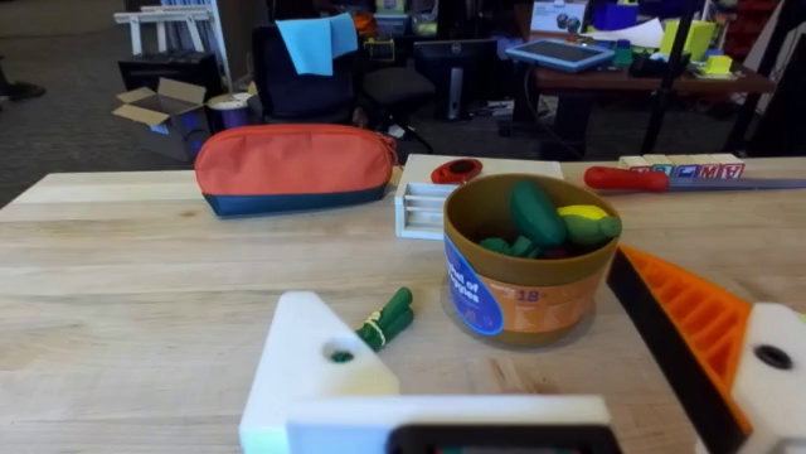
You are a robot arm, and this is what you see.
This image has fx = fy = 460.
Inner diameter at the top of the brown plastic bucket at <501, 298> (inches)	5.1
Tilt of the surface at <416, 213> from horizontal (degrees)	82
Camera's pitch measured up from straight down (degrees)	57
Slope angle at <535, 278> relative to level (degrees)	87
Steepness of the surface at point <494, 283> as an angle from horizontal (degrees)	87
